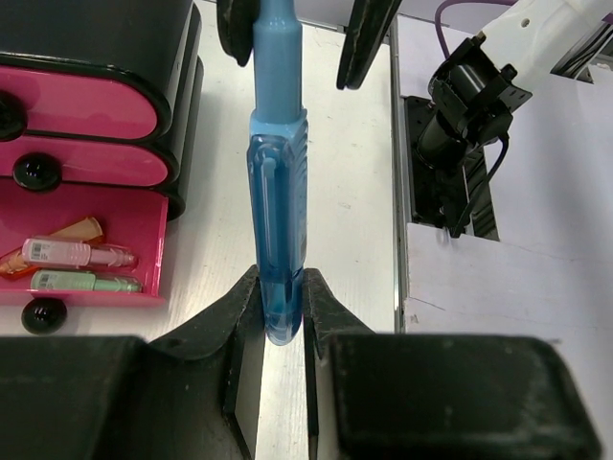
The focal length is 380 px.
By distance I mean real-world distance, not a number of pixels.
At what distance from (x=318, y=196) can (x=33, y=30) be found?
0.284 metres

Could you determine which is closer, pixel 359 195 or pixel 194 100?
pixel 194 100

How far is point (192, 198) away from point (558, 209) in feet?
1.523

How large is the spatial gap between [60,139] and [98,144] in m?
0.024

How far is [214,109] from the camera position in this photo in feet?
1.488

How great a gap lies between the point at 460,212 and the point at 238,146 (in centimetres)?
27.0

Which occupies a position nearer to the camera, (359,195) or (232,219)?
(232,219)

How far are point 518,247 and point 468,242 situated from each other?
0.068m

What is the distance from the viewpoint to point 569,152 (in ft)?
1.797

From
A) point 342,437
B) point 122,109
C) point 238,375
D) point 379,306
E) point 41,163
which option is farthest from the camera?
point 379,306

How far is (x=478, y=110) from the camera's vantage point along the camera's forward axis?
35.9cm

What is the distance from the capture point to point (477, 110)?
35.9cm

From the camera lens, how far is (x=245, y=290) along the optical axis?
0.374ft

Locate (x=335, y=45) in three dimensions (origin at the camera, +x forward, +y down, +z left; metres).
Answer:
(0.557, -0.280, -0.054)

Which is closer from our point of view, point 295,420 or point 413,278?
point 295,420

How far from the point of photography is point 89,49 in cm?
21.6

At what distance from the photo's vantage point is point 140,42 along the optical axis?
234 mm

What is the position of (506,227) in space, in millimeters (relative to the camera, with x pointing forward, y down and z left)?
(460, -7, -255)

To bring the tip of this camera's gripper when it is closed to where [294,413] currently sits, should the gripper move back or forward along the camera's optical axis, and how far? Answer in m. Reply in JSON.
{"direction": "forward", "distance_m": 0.167}

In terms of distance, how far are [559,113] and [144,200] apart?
2.044 ft

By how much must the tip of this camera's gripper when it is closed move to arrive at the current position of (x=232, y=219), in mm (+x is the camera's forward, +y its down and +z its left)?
(241, -31, 64)

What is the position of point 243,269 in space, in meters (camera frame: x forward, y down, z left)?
(0.368, 0.035, 0.054)

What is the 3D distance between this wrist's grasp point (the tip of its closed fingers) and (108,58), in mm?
171

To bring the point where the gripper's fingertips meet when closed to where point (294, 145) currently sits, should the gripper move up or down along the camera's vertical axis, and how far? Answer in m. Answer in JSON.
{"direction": "up", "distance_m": 0.036}

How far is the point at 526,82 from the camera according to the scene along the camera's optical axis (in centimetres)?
34.0

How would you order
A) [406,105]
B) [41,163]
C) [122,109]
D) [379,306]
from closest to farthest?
1. [122,109]
2. [41,163]
3. [379,306]
4. [406,105]

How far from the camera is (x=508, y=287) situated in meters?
0.418
